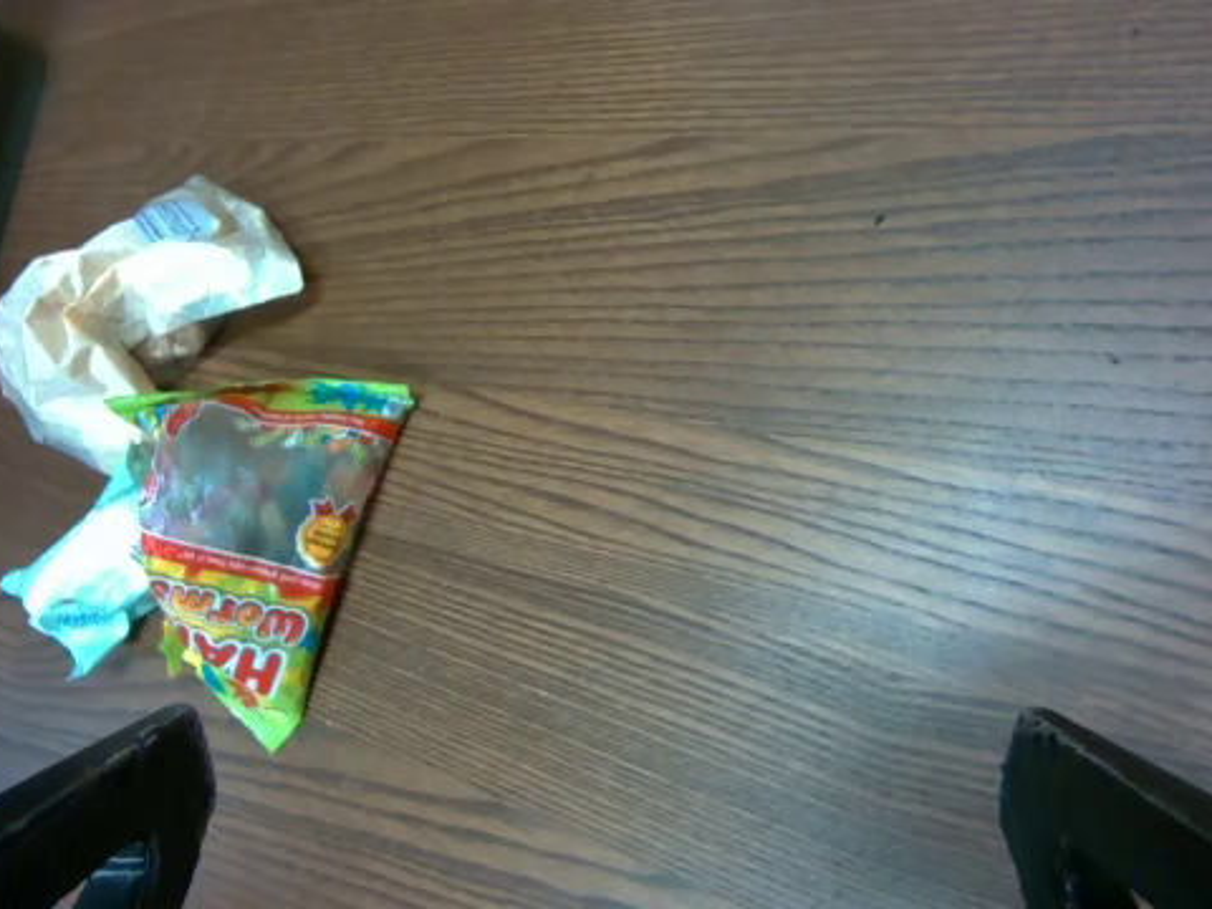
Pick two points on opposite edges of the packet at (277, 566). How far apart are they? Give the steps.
Actual span ≈ 15.7 cm
Endpoints: (259, 384), (293, 728)
Apparent span = √((293 - 259)² + (728 - 384)²) = 346 px
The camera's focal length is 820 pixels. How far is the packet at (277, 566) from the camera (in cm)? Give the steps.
Depth = focal length × actual span / apparent span = 820 × 15.7 / 346 = 37.2 cm
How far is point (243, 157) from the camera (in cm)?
46.7
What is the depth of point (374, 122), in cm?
42.6
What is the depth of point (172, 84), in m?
0.51
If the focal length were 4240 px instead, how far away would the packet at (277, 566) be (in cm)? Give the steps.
Depth = focal length × actual span / apparent span = 4240 × 15.7 / 346 = 192.4 cm
